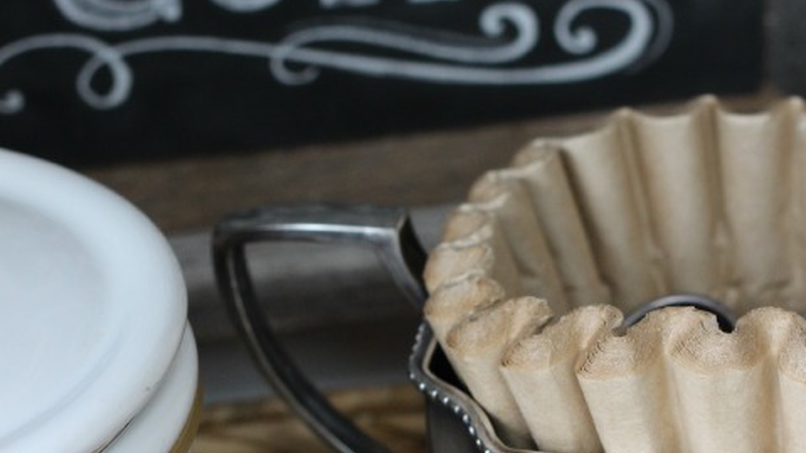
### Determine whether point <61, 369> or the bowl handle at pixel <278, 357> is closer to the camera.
point <61, 369>

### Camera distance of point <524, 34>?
30.5 inches

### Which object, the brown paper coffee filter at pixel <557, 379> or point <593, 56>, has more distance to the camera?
point <593, 56>

